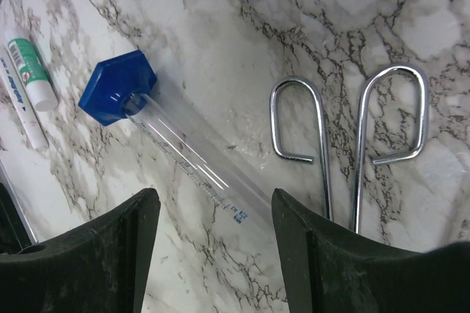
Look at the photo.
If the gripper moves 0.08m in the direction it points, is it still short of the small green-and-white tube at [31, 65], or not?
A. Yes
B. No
A. Yes
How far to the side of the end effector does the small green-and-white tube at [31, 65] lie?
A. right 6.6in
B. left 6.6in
B. left 6.6in
